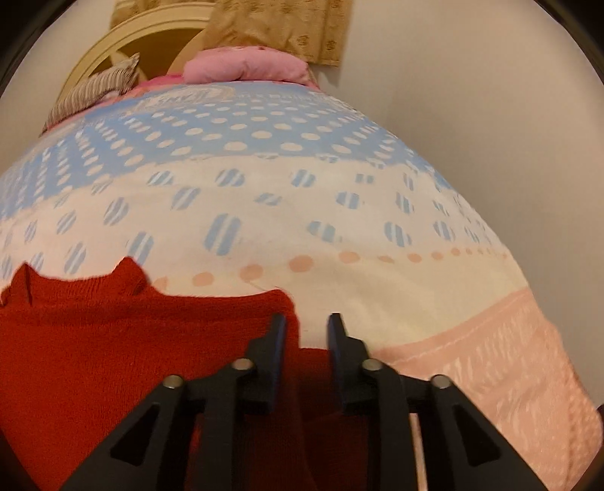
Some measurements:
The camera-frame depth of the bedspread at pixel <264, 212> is 17.8 centimeters.
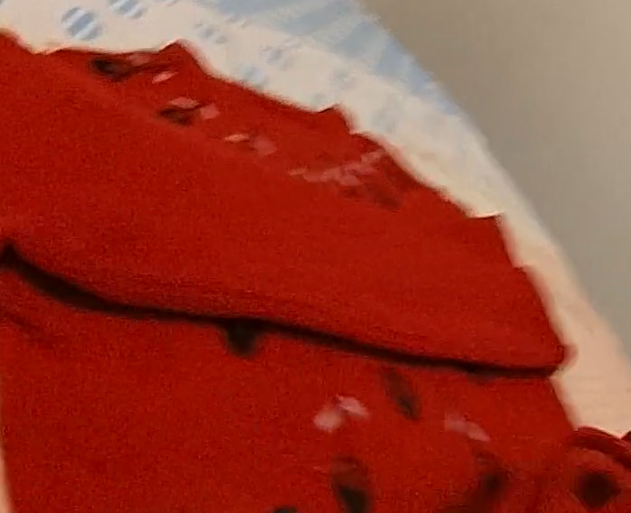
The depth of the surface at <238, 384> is 19.8 centimeters.
